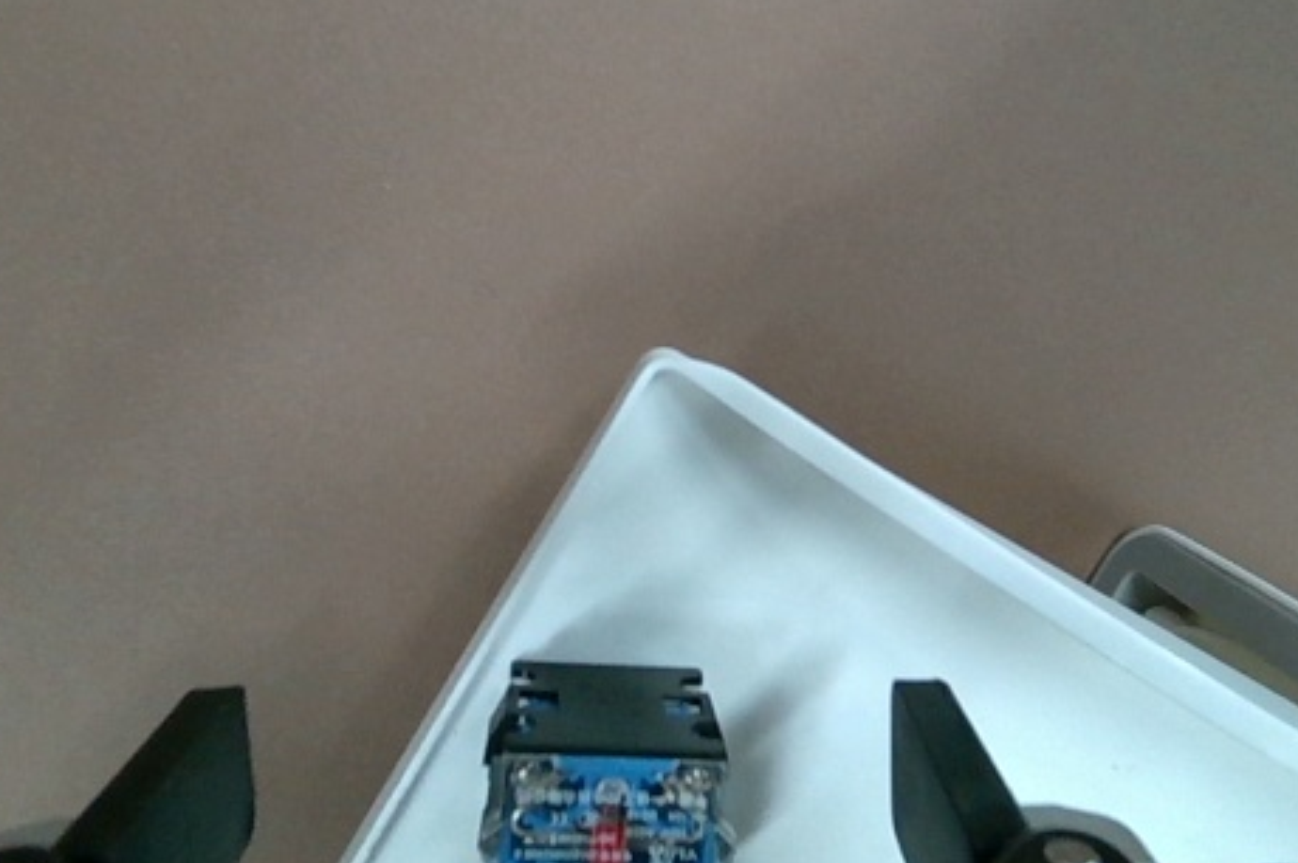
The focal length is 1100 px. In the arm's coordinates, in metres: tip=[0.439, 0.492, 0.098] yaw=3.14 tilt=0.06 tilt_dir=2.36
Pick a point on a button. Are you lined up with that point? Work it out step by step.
Button: pixel (602, 819)
Spot straight below the gripper: (574, 525)
Gap right in the picture ≈ 0.004 m
Gap up in the picture ≈ -0.020 m
Picture right, in the arm's axes = (cos(yaw), sin(yaw)) = (cos(3.14), sin(3.14)) = (-1.000, 0.002)
Picture up, in the arm's axes = (-sin(yaw), cos(yaw)) = (-0.002, -1.000)
Move = gap right × picture right + gap up × picture up = 0.004 × (-1.000, 0.002) + (-0.020) × (-0.002, -1.000) = (-0.004, 0.020) m
New position = tip + move = (0.439, 0.492) + (-0.004, 0.020) = (0.435, 0.512) m
Distance to move = √((-0.004)² + 0.020²) = 0.02040 m
Lined up (within 0.02 m)? 0.02040 ≥ 0.02, so no
